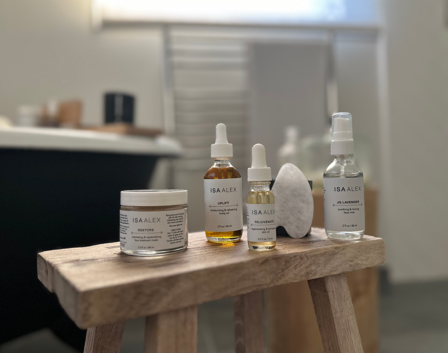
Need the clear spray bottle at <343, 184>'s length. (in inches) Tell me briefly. Around 5 in long.
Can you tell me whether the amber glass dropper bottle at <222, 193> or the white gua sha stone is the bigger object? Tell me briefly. The amber glass dropper bottle is physically larger.
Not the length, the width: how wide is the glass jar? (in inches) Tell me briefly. Maybe 3 in.
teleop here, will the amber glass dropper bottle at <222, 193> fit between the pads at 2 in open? Yes
